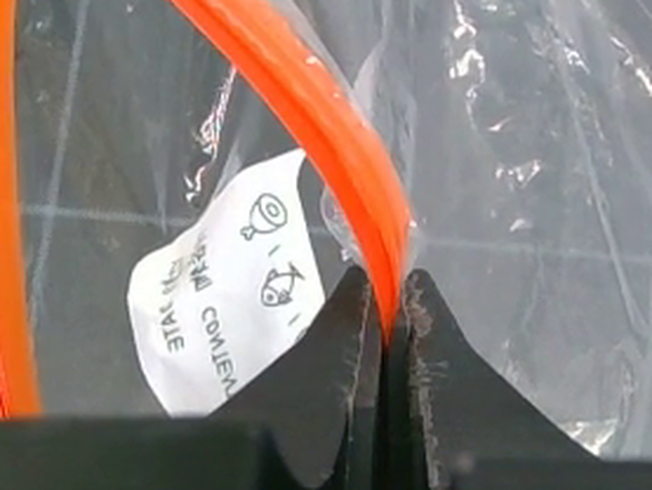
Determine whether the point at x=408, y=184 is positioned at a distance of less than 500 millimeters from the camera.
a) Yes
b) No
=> a
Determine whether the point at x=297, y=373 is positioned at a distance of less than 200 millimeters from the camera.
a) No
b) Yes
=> b
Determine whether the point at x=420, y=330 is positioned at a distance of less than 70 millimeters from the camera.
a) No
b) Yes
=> a
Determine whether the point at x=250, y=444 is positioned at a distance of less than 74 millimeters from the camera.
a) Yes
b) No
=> a
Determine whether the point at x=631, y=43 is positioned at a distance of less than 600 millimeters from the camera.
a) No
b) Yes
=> b
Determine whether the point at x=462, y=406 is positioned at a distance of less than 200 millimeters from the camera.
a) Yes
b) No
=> a
